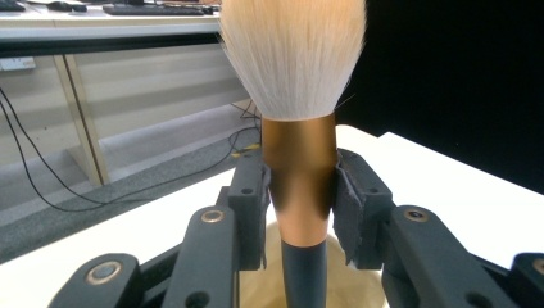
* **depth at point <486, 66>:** 71.4 cm.
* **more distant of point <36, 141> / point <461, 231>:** Point <36, 141>.
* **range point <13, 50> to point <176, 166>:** 95.6 cm.
